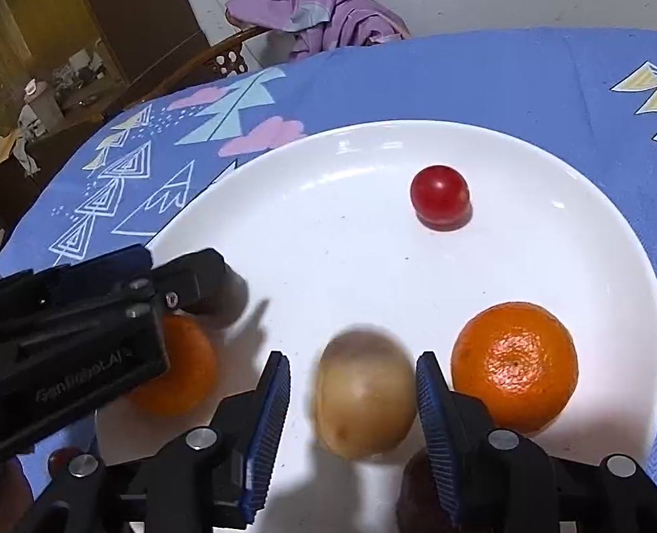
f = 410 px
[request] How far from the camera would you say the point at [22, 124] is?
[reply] ~1.039 m
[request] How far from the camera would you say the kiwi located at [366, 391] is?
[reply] ~0.119 m
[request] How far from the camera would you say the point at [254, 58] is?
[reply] ~1.248 m
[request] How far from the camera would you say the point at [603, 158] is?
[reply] ~0.212 m
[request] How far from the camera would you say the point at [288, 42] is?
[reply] ~1.166 m
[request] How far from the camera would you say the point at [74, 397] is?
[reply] ~0.083 m
